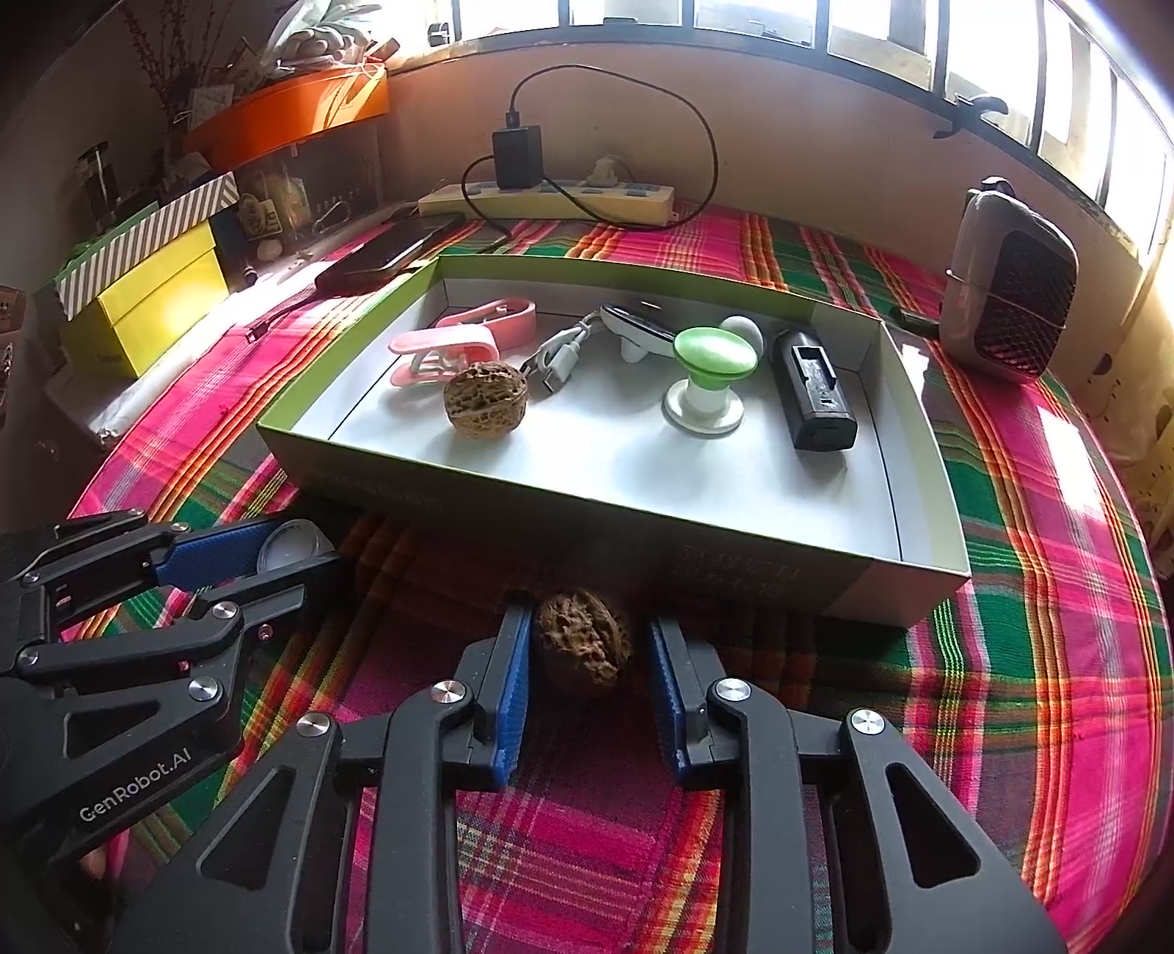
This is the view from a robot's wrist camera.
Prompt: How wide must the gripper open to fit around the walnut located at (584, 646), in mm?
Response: 22 mm.

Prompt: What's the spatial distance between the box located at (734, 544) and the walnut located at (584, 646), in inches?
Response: 1.7 in.

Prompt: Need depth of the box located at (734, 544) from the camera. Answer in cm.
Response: 10.7 cm.

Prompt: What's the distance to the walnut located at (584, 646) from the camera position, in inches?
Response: 3.9 in.

